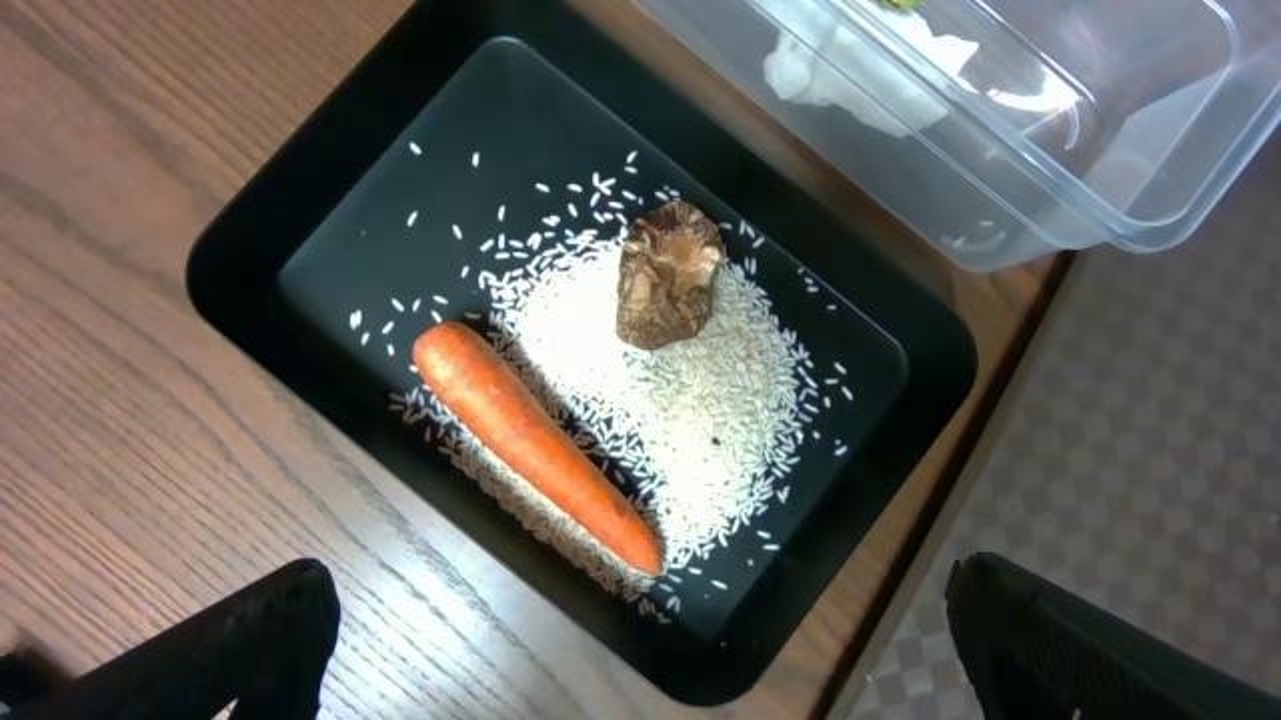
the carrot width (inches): 1.0
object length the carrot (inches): 5.1
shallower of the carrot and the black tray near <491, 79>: carrot
